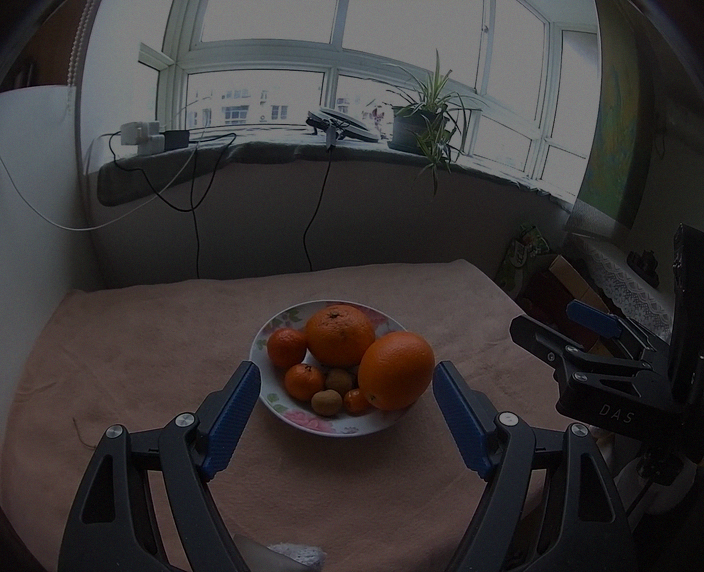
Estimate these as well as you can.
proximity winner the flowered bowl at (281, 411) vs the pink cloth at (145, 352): The flowered bowl.
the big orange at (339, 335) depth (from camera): 25.4 cm.
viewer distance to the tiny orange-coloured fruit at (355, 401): 23.0 cm.
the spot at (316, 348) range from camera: 25.8 cm.
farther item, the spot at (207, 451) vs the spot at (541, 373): The spot at (541, 373).
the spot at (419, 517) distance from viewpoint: 15.9 cm.
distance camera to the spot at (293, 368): 24.1 cm.
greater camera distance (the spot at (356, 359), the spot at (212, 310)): The spot at (212, 310).
